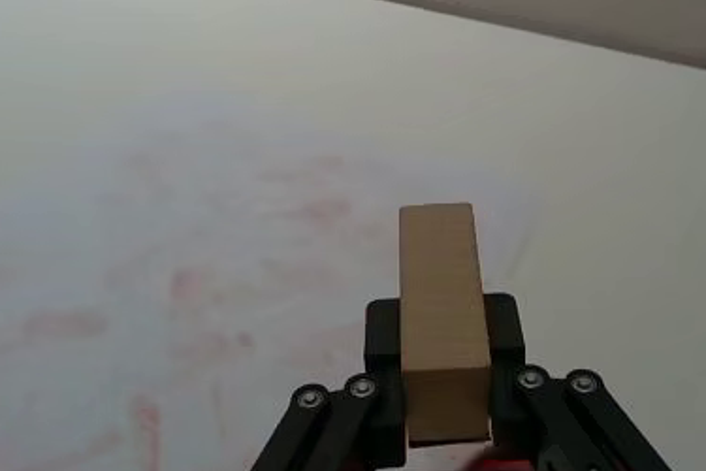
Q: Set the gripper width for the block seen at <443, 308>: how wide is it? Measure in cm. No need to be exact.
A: Around 2 cm, I'd say.
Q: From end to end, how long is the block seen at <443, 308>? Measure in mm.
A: My estimate is 54 mm.
